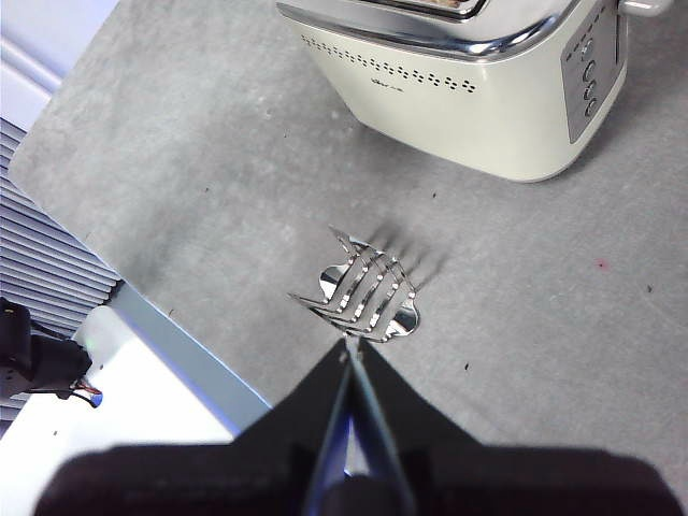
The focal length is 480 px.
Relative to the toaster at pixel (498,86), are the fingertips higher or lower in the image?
Lower.
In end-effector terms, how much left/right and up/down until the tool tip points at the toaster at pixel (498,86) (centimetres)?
Right: 9 cm; up: 6 cm.
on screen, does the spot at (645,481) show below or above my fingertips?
Below.
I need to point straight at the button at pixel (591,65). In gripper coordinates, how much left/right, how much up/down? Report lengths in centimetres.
Right: 16 cm; up: 7 cm.
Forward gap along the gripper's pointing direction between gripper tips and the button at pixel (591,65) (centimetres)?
24 cm.
